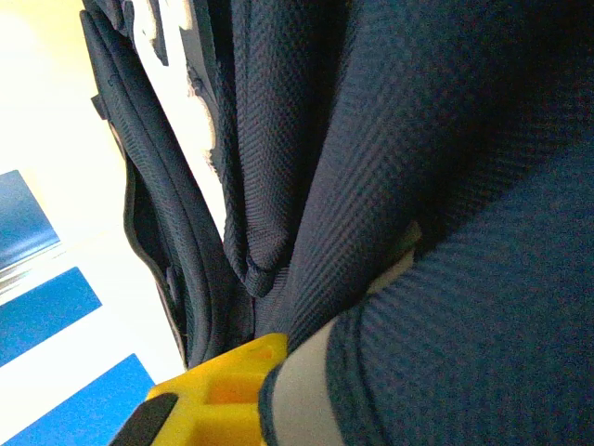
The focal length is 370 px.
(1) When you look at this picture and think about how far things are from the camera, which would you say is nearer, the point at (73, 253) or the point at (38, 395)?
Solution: the point at (38, 395)
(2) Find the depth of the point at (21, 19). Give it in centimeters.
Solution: ~33.6 centimetres
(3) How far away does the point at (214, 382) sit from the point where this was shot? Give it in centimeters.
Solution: ~6.9 centimetres
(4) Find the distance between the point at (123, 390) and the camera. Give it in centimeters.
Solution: ~64.7 centimetres
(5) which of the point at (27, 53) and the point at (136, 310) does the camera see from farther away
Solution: the point at (136, 310)
